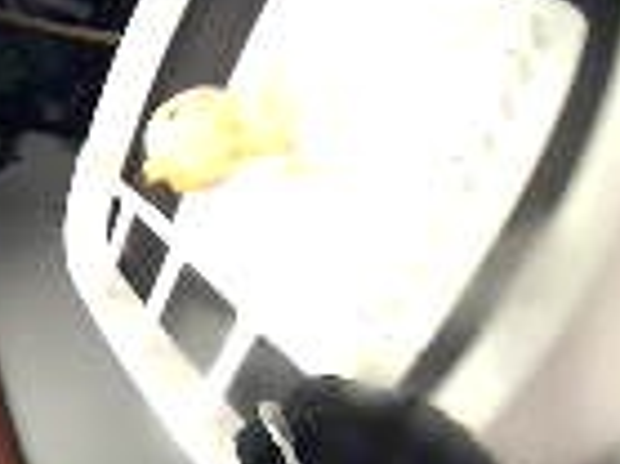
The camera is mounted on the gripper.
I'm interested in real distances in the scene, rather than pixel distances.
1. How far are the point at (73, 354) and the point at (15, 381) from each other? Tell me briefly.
They're about 0.247 m apart.
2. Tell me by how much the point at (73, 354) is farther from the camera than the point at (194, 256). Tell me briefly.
Around 0.864 m deeper.
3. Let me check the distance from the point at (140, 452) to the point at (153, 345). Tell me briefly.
~1.089 m
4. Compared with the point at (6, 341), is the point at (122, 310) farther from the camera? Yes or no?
No
